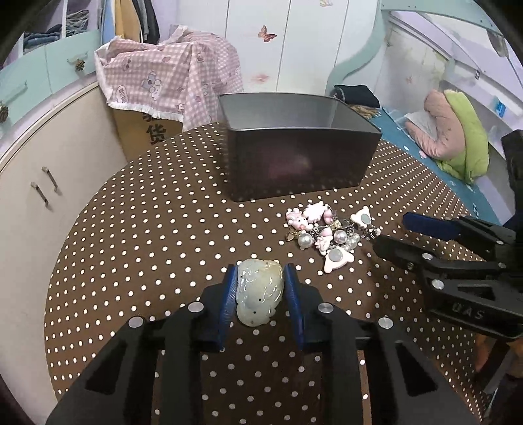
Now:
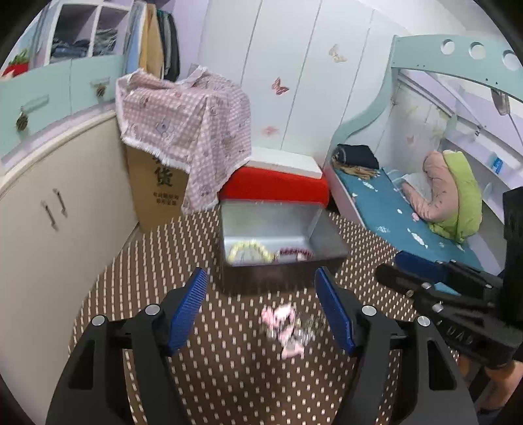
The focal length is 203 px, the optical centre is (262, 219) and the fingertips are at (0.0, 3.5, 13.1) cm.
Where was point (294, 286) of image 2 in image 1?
[320, 186]
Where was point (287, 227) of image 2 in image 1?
[302, 123]
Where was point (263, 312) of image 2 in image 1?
[289, 214]
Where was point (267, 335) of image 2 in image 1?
[300, 241]
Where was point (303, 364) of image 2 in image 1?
[355, 280]
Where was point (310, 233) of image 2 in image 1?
[330, 125]
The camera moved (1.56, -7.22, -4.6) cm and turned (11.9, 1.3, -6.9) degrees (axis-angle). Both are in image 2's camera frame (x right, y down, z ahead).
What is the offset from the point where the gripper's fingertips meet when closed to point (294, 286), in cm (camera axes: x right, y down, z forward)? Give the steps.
In image 1: (320, 186)
Lens distortion: too large to triangulate
Estimated depth: about 23.4 cm
Right of the camera: about 3.8 cm
Down from the camera: about 8.2 cm
From the fingertips = (right, down, depth) - fingertips = (3.8, 8.2, 23.4) - (0.0, 3.5, 13.1) = (3.8, 4.7, 10.3) cm
Would the fingertips close on that exact spot? no
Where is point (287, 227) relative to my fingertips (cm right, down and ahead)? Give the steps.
In image 1: (302, 123)
Lens distortion: too large to triangulate
Estimated depth: about 29.7 cm
Right of the camera: about 3.8 cm
Down from the camera: about 1.3 cm
From the fingertips = (right, down, depth) - fingertips = (3.8, 1.3, 29.7) - (0.0, 3.5, 13.1) = (3.8, -2.2, 16.6) cm
Would the fingertips close on that exact spot? no
